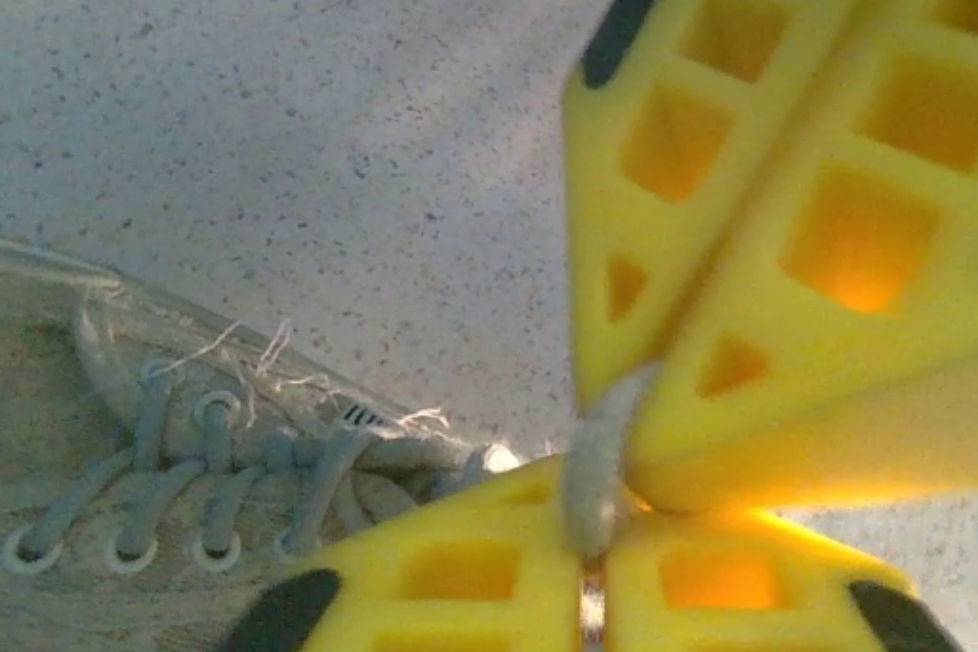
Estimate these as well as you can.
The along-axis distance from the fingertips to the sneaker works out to 42 millimetres.
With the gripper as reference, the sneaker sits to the left.
